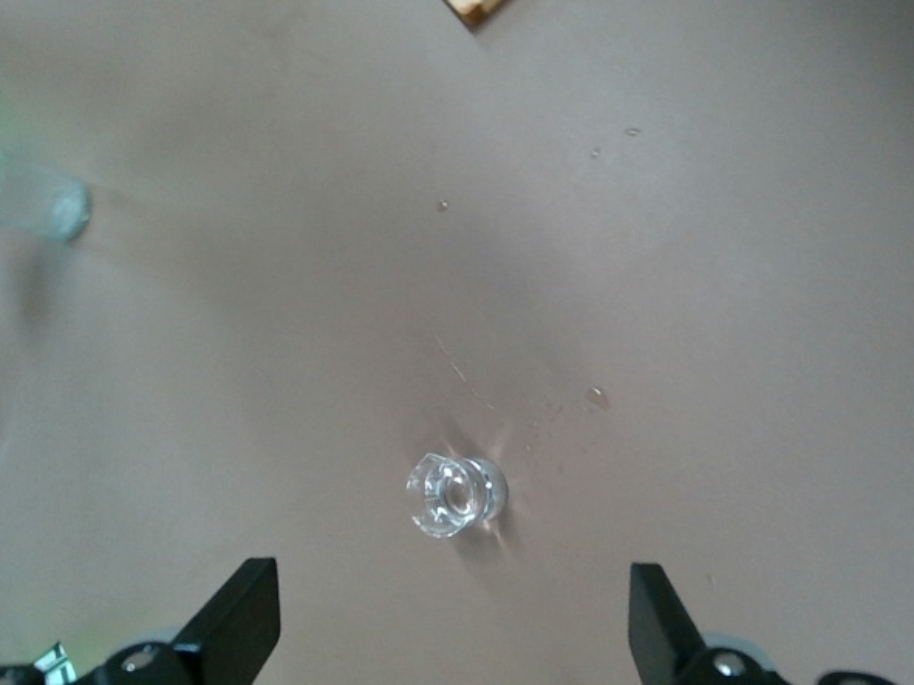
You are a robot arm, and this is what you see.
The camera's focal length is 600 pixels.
Report fingertip-to-wooden cutting board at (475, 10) range. Answer in inches.

17.4

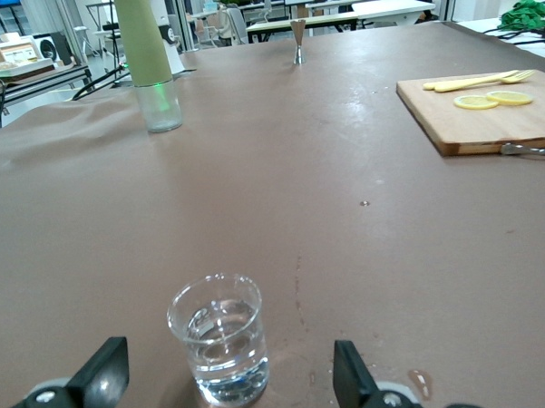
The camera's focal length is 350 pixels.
Report fingertip-to-wooden cutting board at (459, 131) range. Answer in inches.

16.1

